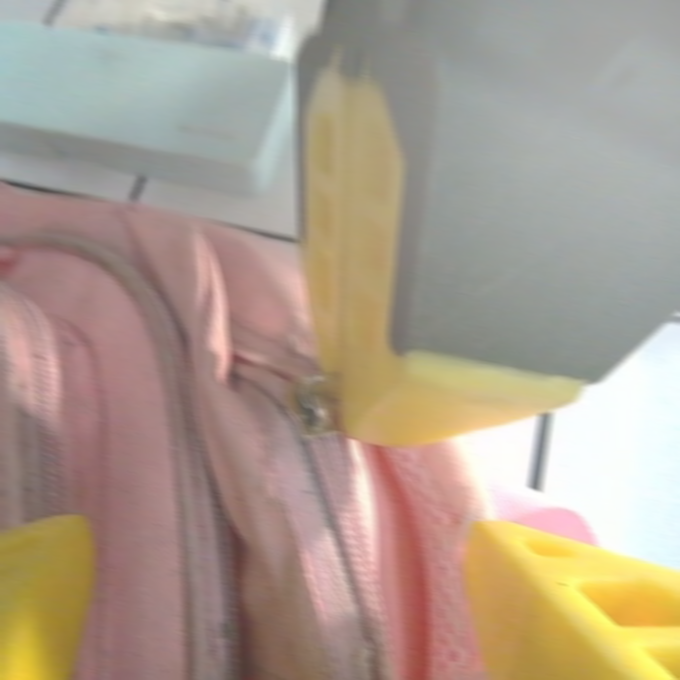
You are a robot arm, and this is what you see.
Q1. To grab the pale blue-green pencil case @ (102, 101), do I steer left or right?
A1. left

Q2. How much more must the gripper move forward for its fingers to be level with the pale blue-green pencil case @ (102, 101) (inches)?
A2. 8.8

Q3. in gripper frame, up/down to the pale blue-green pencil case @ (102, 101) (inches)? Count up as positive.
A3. +2.3

